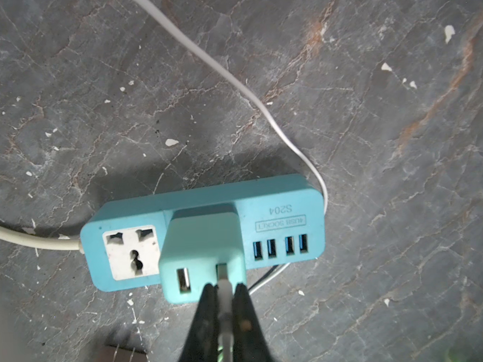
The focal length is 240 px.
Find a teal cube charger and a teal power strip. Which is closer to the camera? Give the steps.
Teal cube charger: at (202, 243), depth ≈ 11.6 cm
Teal power strip: at (276, 206), depth ≈ 15.6 cm
Compare the depths: 11.6 < 15.6
Answer: teal cube charger
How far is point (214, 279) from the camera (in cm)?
11.1
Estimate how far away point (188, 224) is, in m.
0.132
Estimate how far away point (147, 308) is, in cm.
20.2
